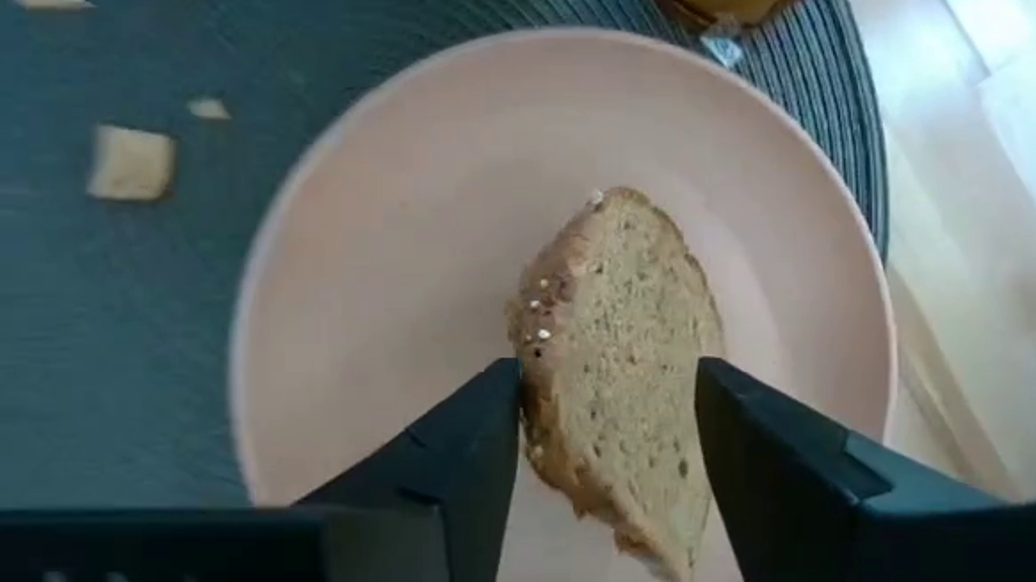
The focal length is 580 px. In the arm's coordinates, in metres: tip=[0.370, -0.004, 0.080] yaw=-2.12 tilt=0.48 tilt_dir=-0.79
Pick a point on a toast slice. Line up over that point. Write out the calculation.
Toast slice: pixel (613, 374)
Going straight down, the gripper lands at: (616, 388)
Error right in the image ≈ 0.000 m
Error up in the image ≈ 0.002 m
Image right, in the arm's axes = (cos(yaw), sin(yaw)) = (cos(-2.12), sin(-2.12)) = (-0.522, -0.853)
Image up, in the arm's axes = (-sin(yaw), cos(yaw)) = (0.853, -0.522)
Move = error right × image right + error up × image up = 0.000 × (-0.522, -0.853) + 0.002 × (0.853, -0.522) = (0.002, -0.001) m
Target = tip + move = (0.370, -0.004) + (0.002, -0.001) = (0.372, -0.005) m
Distance to move = √(0.002² + (-0.001)²) = 0.002 m
Lined up to begin with (within 0.02 m)? 0.002 < 0.02, so yes
